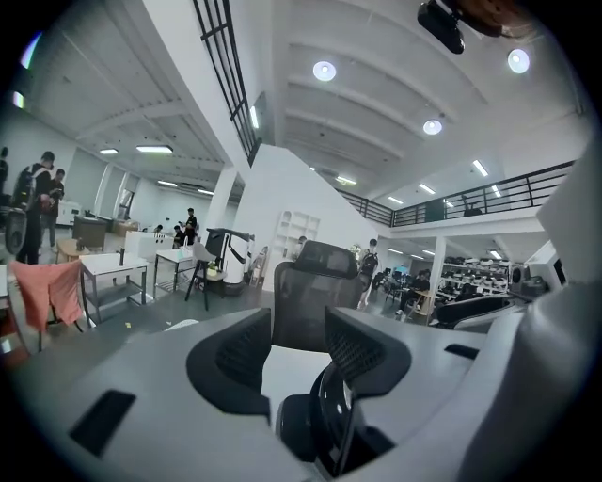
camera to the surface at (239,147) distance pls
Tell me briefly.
The z-distance from the camera to the surface at (239,147) is 254.2cm.
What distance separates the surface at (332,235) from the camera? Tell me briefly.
Along the camera's viewing axis, the surface at (332,235) is 371.9cm out.
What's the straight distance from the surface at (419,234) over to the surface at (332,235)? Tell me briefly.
The surface at (419,234) and the surface at (332,235) sit about 322.1cm from each other.
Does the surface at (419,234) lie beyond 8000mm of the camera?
nope
